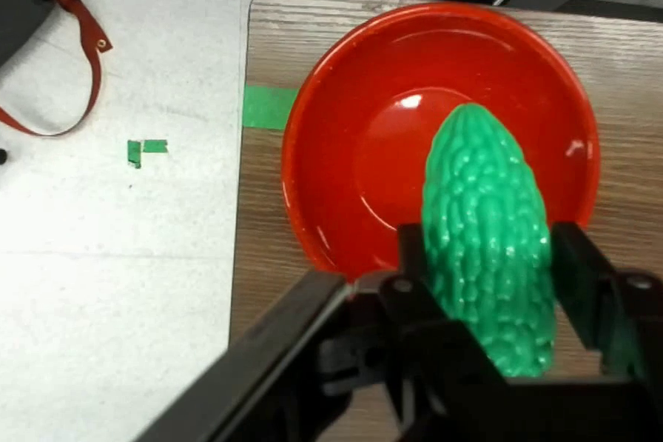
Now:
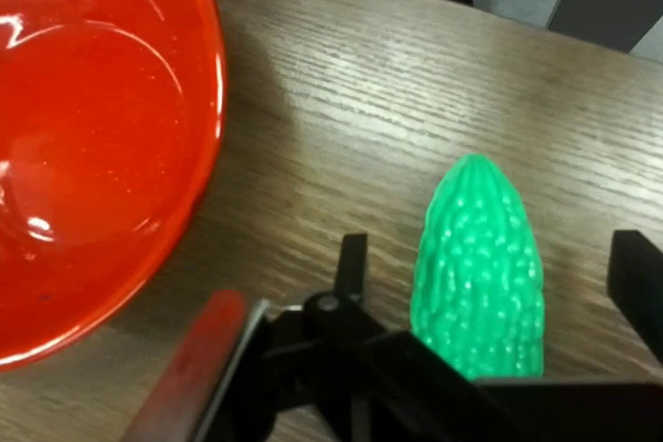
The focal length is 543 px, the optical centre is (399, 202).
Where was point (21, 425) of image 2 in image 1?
hidden
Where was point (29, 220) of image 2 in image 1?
hidden
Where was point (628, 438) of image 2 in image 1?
on the gripper
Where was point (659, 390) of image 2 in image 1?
on the gripper
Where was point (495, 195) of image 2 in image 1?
moved
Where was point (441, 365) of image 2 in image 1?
on the gripper
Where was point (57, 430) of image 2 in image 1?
hidden
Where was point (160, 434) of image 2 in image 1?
on the gripper
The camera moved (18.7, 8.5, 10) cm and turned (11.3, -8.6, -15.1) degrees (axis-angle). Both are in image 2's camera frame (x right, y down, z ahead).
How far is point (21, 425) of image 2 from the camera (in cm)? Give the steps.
In image 1: hidden, so can't triangulate
Estimated depth ≈ 20.9 cm
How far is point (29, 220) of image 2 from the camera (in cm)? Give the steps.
In image 1: hidden, so can't triangulate
Estimated depth ≈ 21.1 cm
